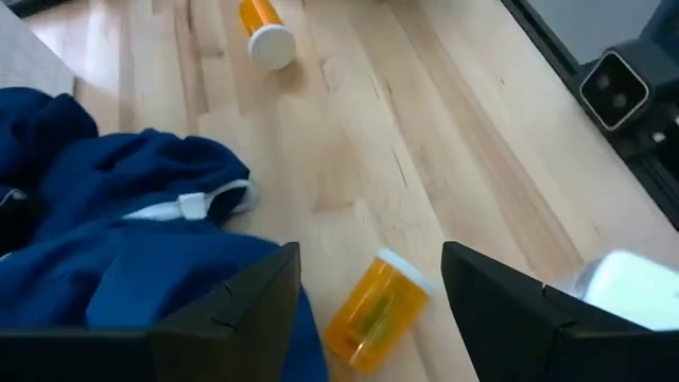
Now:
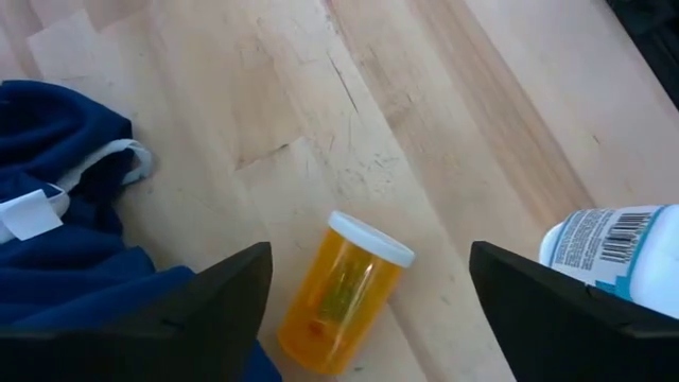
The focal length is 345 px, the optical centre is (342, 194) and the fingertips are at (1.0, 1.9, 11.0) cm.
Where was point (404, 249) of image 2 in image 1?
[430, 284]
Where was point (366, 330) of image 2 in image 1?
[390, 349]
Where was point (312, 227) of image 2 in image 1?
[360, 265]
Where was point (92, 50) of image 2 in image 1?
[234, 126]
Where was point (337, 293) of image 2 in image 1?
[370, 312]
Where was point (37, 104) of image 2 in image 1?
[203, 150]
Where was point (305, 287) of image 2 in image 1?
[346, 305]
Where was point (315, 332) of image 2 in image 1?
[350, 344]
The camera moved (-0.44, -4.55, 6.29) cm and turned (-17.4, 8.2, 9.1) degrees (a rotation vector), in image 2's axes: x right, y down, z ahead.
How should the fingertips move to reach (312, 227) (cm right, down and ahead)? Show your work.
Match in image 1: (360, 265)
Lens distortion: small
With the camera's turn undone = (360, 265) rotated by (17.4, -8.2, -9.1) degrees = (313, 160)
Shift in y = 160 − 227 = -67 px
Pixels from centre = 160 − 194 = -34 px
Depth = (focal length × move down − pixels from centre × move ahead) ÷ shift = (345 × (-4.55) − (-34) × 6.29) ÷ (-67) = (-1569.75 − (-213.86)) ÷ (-67) = -1355.89 ÷ (-67) = 20.2 cm
Right of the camera = (x − centre x) × depth ÷ focal length = (312 − 342) × 20.2 ÷ 345 = -1.8 cm
Down from the camera = (y − centre y) × depth ÷ focal length = (227 − 194) × 20.2 ÷ 345 = 1.9 cm
From the fingertips = (right, down, depth) − fingertips = (-1.8, 1.9, 20.2) − (1.0, 1.9, 11.0) = (-2.8, 0.0, 9.2) cm
Is that point where the fingertips would close? no
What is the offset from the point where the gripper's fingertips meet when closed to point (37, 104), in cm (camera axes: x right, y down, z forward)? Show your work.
Match in image 1: (203, 150)
Lens distortion: small
With the camera's turn undone = (203, 150) rotated by (17.4, -8.2, -9.1) degrees = (111, 60)
Shift in x = 111 − 37 = 74 px
Pixels from centre = 111 − 342 = -231 px
Depth = (focal length × move right − pixels from centre × move ahead) ÷ shift = (345 × (-0.44) − (-231) × 6.29) ÷ 74 = (-151.8 − (-1452.99)) ÷ 74 = 1301.19 ÷ 74 = 17.6 cm
Right of the camera ≈ -15.8 cm
Down from the camera ≈ -4.6 cm
From the fingertips = (right, down, depth) − fingertips = (-15.8, -4.6, 17.6) − (1.0, 1.9, 11.0) = (-16.8, -6.5, 6.6) cm
Is that point where the fingertips would close? no
